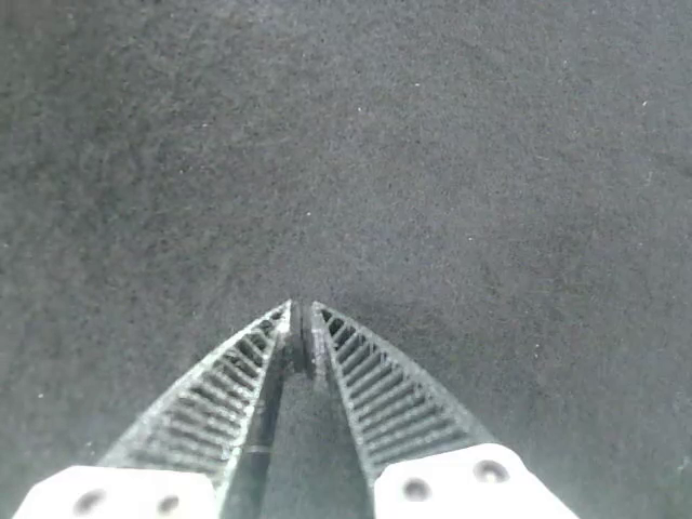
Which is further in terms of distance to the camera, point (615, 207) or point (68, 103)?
point (615, 207)

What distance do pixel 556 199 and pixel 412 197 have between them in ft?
0.179

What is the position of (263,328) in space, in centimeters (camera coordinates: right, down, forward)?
(-1.9, 1.9, 12.1)

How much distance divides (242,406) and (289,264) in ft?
0.211

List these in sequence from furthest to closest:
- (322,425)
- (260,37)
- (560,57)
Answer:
(560,57)
(260,37)
(322,425)

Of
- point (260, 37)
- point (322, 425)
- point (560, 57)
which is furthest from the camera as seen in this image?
point (560, 57)

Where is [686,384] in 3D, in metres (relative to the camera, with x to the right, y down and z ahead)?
(0.124, 0.047, 0.176)

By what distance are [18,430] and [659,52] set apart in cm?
26.2

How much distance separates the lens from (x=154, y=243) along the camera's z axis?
0.149 metres

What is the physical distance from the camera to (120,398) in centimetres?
13.9

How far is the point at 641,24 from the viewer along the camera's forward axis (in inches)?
7.94

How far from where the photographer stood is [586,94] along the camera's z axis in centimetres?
19.0

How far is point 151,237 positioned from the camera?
149 millimetres

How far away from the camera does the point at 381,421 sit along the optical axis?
0.308 ft

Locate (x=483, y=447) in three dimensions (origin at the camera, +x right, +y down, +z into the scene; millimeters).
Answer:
(24, 33, 83)

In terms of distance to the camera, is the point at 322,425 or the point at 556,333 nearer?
the point at 322,425

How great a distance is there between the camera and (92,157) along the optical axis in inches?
5.89

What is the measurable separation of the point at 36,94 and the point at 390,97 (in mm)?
113

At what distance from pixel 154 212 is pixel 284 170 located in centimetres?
4.3

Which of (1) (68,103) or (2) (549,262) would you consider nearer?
(1) (68,103)

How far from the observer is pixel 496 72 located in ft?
0.603

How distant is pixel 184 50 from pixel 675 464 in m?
0.218

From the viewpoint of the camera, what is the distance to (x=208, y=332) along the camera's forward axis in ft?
0.483
